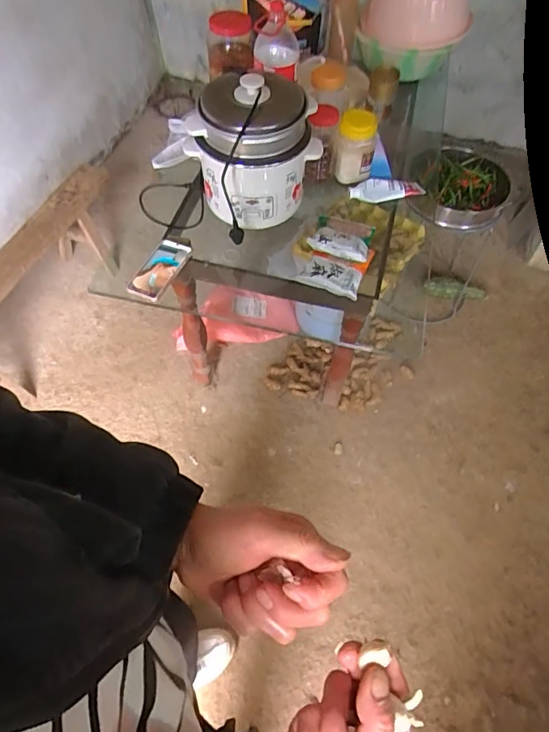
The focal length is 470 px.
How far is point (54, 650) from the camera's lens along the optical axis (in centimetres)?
19.7

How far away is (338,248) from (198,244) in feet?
2.755

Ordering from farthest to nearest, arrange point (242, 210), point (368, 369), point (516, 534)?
point (368, 369) > point (516, 534) > point (242, 210)

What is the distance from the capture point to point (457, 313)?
5.630 ft

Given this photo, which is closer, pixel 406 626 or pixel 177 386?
pixel 406 626

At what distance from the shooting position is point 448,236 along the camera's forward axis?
70.41 inches

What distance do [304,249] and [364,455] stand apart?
2.088ft

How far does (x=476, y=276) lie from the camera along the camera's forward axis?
1789 mm

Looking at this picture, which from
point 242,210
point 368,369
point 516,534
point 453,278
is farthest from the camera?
point 453,278

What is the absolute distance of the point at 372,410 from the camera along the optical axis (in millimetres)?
1499

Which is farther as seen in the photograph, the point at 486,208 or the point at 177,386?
the point at 177,386

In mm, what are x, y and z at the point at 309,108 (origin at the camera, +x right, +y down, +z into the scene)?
(72, -524, 952)

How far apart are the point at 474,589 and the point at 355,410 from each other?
0.582m

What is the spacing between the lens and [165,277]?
99.0 centimetres

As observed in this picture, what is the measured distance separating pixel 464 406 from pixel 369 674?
137.5 centimetres

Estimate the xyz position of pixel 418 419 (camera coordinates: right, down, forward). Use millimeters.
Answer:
(468, 173, 1519)

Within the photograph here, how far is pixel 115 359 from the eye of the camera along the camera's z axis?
1577mm

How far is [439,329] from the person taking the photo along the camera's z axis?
1.684 m

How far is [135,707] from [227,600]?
3.04 inches

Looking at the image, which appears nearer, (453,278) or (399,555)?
(399,555)

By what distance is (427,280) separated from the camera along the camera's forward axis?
1770mm

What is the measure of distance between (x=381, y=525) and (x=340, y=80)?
118.4 centimetres

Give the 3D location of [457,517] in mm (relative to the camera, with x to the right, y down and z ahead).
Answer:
(520, 432, 1329)
